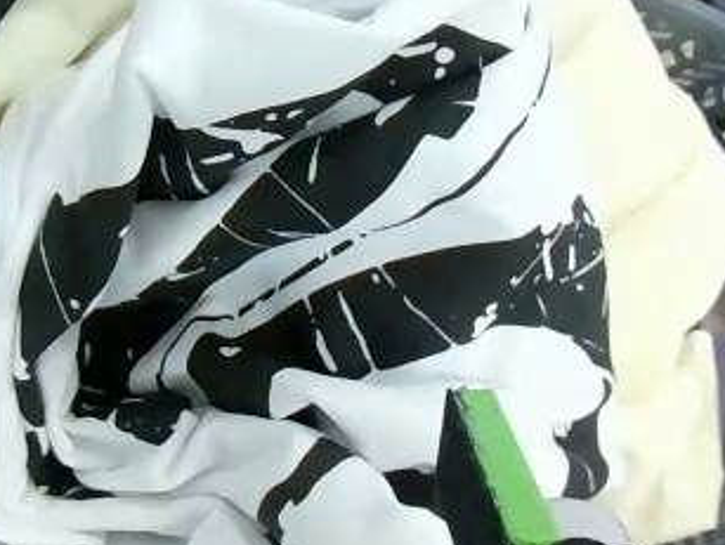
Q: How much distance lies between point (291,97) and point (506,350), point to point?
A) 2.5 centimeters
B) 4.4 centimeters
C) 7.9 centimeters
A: C) 7.9 centimeters
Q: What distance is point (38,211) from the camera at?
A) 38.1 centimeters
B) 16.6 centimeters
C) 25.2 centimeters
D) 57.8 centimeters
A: B) 16.6 centimeters
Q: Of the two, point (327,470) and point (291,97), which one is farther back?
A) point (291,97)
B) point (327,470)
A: B) point (327,470)
